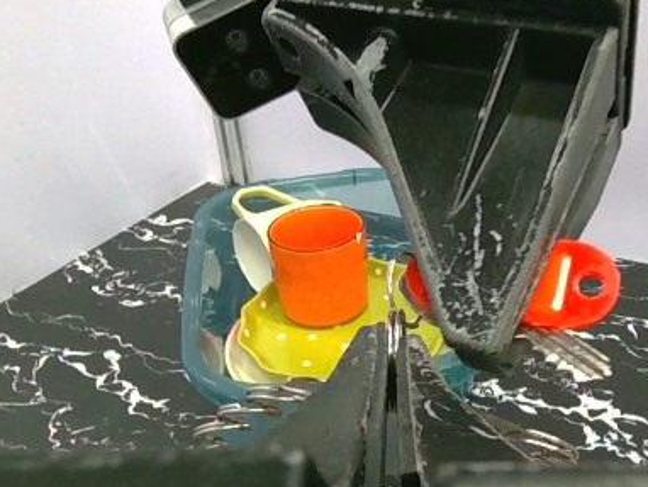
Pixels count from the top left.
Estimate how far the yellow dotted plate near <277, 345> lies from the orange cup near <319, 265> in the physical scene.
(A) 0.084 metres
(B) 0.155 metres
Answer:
A
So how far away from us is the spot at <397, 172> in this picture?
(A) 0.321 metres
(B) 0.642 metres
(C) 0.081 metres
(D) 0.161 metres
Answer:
D
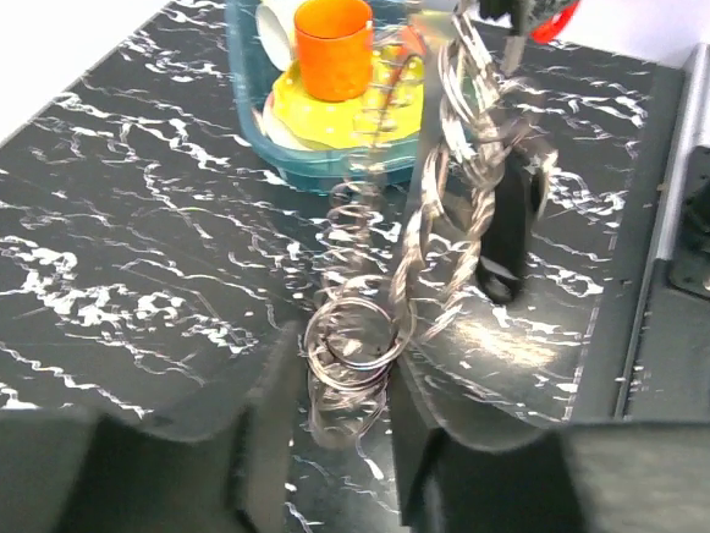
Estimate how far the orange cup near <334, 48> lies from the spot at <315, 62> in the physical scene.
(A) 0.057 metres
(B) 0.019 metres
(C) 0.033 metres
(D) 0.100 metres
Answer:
C
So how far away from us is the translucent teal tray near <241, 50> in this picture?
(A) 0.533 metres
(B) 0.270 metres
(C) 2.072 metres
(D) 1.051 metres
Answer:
A
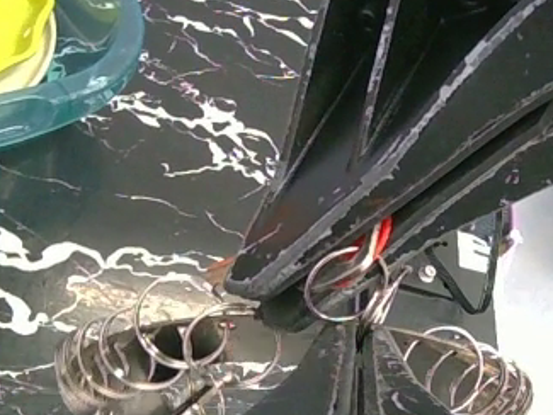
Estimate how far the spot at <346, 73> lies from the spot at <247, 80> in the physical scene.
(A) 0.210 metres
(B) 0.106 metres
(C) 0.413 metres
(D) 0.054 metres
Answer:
C
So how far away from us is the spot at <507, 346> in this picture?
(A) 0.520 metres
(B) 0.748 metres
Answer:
A
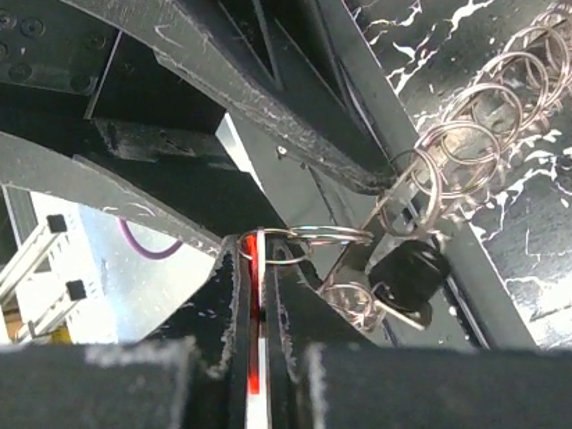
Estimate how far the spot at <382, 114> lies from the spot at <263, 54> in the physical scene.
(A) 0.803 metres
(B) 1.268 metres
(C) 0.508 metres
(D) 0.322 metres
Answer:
D
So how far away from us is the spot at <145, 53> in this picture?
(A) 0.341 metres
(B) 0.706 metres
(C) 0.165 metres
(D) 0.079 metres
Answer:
C
